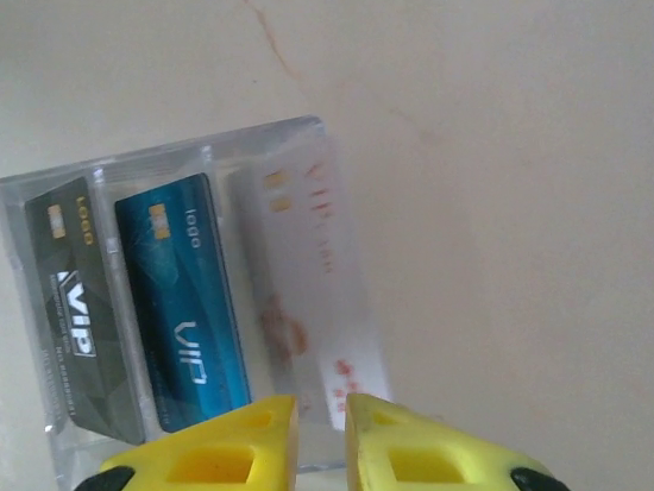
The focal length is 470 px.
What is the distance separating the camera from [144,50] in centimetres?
18.2

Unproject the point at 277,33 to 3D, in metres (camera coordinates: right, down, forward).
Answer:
(-0.020, -0.085, 0.188)

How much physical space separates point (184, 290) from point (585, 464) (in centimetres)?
19.6

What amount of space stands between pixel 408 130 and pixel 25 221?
0.157m

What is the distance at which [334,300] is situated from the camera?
18.9cm

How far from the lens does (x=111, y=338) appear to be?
141 millimetres

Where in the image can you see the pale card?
[313,287]

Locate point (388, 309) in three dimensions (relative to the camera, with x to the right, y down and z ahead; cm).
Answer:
(2.6, 2.7, 19.8)

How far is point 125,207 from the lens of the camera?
0.149m

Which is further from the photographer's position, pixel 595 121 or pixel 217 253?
pixel 595 121

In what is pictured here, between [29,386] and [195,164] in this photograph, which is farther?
[29,386]

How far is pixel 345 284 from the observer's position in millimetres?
191

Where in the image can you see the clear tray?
[21, 215]

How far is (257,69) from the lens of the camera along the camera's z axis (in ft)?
0.616

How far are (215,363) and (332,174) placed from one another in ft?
0.293

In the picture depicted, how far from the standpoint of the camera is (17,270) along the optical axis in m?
0.179

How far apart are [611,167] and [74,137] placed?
0.227m

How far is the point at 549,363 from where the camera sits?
0.208m

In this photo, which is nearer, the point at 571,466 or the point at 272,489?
the point at 272,489
